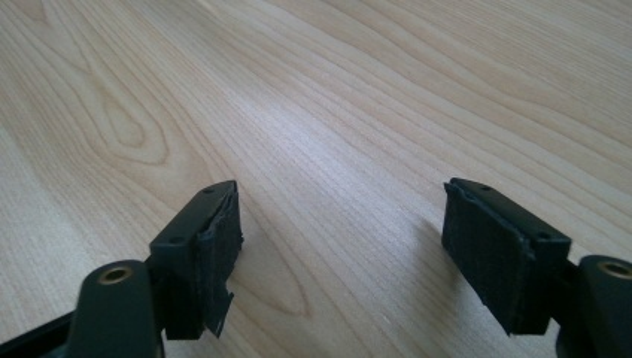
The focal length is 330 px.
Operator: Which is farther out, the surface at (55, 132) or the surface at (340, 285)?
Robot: the surface at (55, 132)
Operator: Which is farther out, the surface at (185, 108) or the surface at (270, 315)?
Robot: the surface at (185, 108)
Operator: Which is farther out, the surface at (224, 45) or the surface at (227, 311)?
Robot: the surface at (224, 45)
